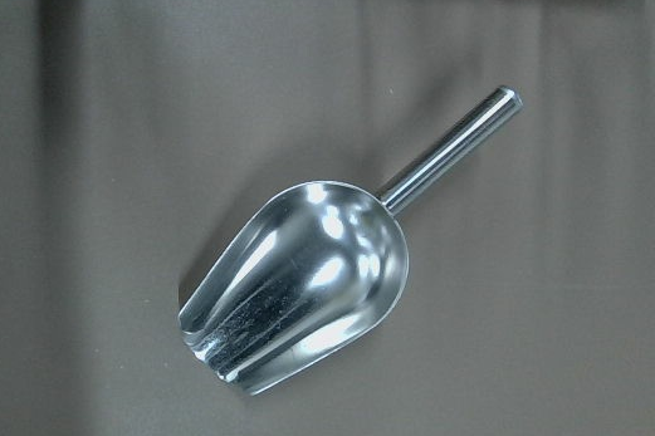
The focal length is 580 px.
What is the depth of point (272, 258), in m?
0.35
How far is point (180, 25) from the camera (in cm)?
34.3
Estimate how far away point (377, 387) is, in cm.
38.2
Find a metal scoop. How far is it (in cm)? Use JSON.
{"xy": [312, 273], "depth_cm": 35.0}
